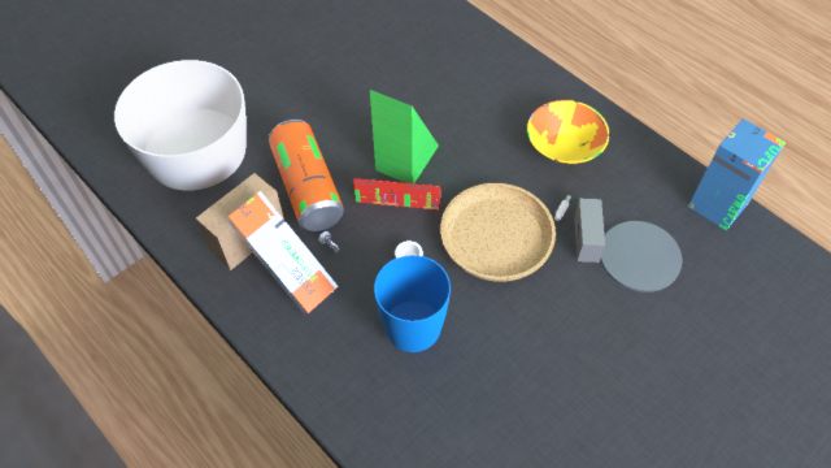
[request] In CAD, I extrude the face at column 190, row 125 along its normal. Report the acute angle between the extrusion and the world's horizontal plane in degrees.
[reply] 90°.
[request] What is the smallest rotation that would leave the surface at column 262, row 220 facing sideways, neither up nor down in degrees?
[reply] 56°.
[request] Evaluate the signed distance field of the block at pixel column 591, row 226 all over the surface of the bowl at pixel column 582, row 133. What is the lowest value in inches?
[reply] 2.0 inches.
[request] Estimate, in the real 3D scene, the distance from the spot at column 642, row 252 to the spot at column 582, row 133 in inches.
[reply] 6.9 inches.
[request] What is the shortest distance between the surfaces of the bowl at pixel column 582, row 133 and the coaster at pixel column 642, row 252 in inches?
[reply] 3.2 inches.
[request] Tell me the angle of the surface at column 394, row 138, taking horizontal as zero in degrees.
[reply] 90°.
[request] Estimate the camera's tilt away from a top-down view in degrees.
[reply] 33°.
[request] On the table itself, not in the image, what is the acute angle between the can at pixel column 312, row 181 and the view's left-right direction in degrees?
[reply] 69°.
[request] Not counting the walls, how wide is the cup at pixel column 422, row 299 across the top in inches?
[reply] 2.8 inches.
